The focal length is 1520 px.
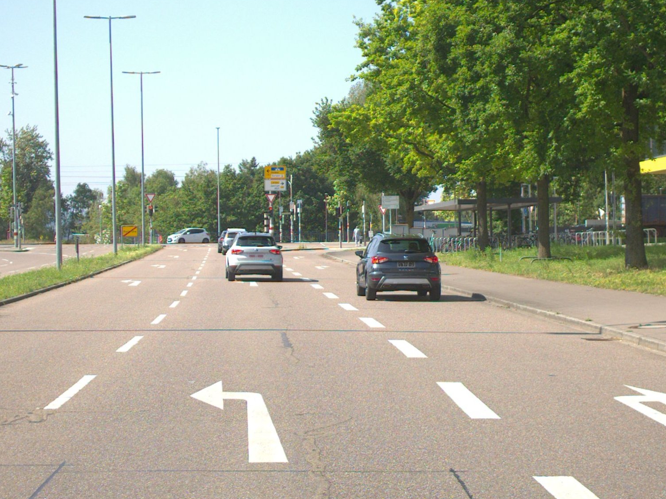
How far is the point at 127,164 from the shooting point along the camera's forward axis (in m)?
77.1

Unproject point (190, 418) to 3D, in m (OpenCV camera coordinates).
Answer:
(-1.12, 1.32, 11.98)

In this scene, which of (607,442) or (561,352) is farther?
(561,352)

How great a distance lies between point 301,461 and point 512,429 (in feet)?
7.82

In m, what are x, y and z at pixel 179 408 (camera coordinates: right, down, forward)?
(-1.28, 1.33, 12.76)

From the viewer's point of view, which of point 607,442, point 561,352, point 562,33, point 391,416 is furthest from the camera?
point 562,33

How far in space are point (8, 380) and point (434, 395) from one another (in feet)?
14.0

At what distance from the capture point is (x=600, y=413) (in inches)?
502

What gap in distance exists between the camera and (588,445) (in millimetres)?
10826

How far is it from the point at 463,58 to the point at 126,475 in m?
35.5

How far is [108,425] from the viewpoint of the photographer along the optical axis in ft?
38.5

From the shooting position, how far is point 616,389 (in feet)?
48.4

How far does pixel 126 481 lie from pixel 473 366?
27.4 ft

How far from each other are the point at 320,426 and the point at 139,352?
6970 millimetres

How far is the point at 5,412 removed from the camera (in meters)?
12.4

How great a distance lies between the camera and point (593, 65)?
130 feet

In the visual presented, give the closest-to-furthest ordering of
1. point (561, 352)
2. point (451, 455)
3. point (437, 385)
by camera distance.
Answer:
point (451, 455) < point (437, 385) < point (561, 352)

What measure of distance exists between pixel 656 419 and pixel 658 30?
1995 cm

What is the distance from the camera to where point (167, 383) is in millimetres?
14683

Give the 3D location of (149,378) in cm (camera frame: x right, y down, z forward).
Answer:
(-185, 129, 1530)

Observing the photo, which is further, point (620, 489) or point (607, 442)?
point (607, 442)

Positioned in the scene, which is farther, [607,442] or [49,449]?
[607,442]

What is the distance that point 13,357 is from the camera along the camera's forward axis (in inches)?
692
